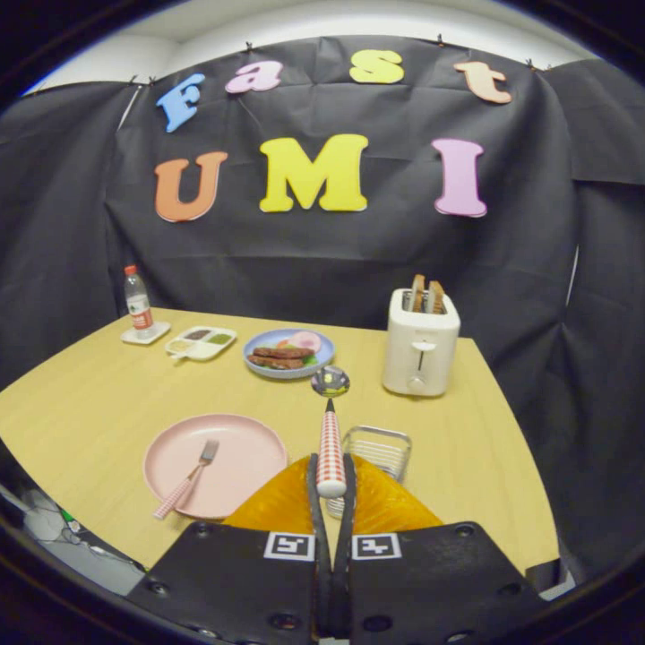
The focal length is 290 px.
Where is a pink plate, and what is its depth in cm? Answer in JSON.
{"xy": [249, 460], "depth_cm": 34.7}
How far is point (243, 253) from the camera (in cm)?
86.3
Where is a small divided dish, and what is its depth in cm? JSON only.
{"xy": [202, 341], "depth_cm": 65.4}
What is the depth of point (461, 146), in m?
0.642
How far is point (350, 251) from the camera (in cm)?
82.8
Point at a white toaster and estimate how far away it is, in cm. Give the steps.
Position in the image: (420, 332)
Edges: (388, 340), (454, 345)
Span in pixels = sqrt((454 - 388)^2 + (345 - 340)^2) = 66 px
Actual span: about 11.6 cm
Depth = focal length * actual span / span in pixels = 290 * 11.6 / 66 = 51.0 cm
